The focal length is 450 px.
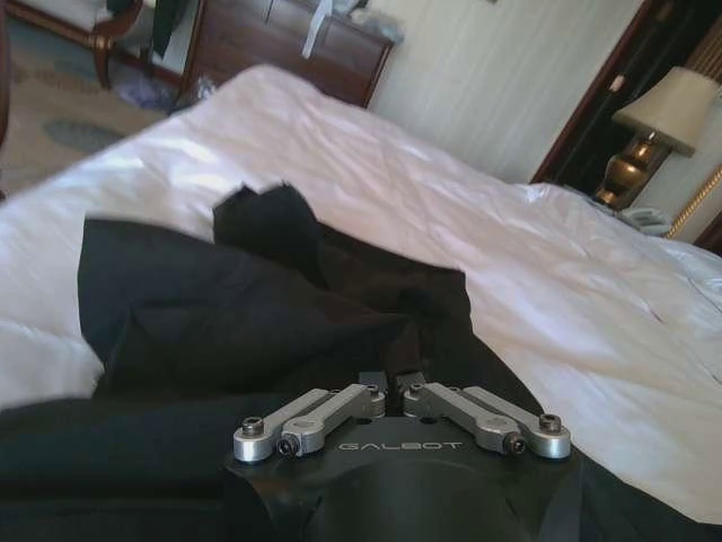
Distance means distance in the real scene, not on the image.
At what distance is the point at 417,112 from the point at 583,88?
1.304 meters

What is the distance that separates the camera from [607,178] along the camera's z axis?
8.128 feet

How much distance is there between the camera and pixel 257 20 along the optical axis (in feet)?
8.780

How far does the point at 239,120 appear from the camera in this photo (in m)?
0.865

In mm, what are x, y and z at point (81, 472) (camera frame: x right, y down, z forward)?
(-126, 87, 198)

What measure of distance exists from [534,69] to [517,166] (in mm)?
746

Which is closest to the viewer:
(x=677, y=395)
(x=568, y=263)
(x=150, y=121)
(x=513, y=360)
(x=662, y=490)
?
(x=662, y=490)

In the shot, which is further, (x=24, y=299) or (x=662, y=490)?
(x=662, y=490)

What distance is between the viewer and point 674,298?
973 millimetres

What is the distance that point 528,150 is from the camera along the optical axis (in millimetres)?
3663

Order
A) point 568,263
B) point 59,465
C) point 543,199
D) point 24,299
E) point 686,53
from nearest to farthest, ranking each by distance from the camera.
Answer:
point 59,465 → point 24,299 → point 568,263 → point 543,199 → point 686,53

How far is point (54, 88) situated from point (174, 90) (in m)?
0.717

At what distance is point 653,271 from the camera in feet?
3.537

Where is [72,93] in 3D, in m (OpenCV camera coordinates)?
(-1.518, -0.964, 2.305)

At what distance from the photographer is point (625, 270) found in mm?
1110

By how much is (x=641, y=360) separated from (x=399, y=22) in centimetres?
313.8

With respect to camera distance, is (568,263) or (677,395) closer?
(677,395)

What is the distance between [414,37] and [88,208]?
330.5 centimetres

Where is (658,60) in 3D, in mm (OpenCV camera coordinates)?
(2072, -1525, 3101)

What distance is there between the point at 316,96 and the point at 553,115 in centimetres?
274.5

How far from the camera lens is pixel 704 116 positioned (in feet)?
7.195

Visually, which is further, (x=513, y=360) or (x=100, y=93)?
(x=100, y=93)

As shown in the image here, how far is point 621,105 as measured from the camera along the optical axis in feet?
10.720
